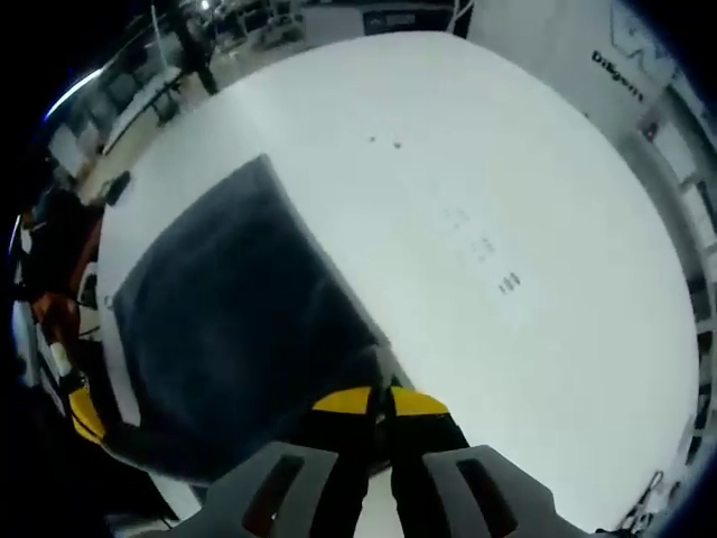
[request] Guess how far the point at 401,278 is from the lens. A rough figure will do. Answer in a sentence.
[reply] The point at 401,278 sits 20 centimetres from the camera.
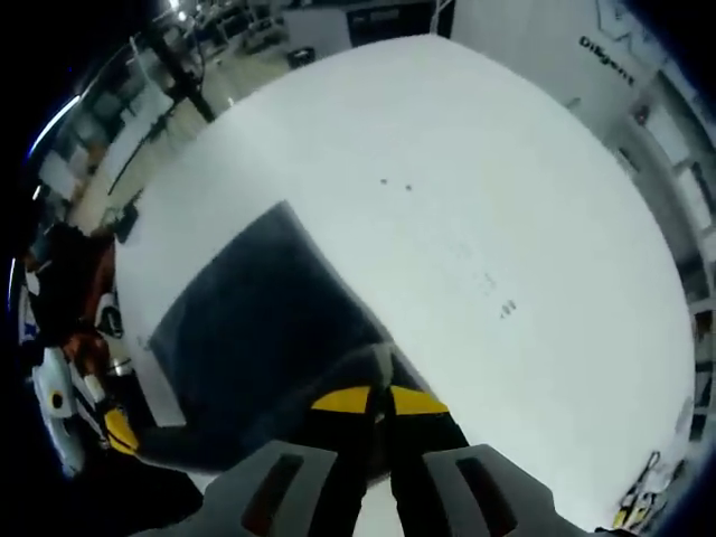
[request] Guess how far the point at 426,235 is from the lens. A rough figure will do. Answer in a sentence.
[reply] The point at 426,235 sits 28 centimetres from the camera.
